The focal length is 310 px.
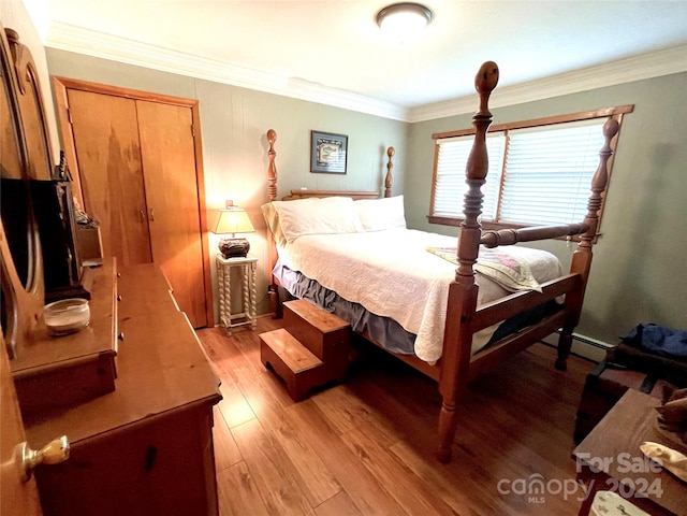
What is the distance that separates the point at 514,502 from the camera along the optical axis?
4.36 ft

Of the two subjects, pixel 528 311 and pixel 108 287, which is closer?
pixel 108 287

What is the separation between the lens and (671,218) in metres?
2.13

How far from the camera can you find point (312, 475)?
1.42 metres

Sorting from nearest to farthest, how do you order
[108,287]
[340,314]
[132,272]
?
1. [108,287]
2. [132,272]
3. [340,314]

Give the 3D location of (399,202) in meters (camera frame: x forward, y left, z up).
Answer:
(3.44, -0.63, 0.62)

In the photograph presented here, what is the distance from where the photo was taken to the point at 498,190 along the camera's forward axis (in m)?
3.03

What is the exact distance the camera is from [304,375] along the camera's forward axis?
6.23 ft

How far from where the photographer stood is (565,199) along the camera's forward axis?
8.57 feet

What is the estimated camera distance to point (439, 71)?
8.23 ft

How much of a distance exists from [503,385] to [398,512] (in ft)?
4.06

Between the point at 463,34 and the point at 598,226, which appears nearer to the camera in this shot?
the point at 463,34

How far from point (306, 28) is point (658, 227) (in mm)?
2774

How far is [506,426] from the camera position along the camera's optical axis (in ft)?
5.77

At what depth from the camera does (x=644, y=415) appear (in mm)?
1132

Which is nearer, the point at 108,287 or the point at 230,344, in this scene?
the point at 108,287

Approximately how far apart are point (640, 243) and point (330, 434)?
2.58m

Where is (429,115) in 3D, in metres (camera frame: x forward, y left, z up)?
(3.58, -1.01, 1.66)

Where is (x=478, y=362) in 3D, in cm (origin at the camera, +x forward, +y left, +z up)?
(151, -66, -52)

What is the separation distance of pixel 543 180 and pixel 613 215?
59 cm

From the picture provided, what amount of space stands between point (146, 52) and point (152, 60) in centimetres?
6

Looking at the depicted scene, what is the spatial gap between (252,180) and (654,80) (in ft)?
10.3

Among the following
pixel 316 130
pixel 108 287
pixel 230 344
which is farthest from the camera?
pixel 316 130
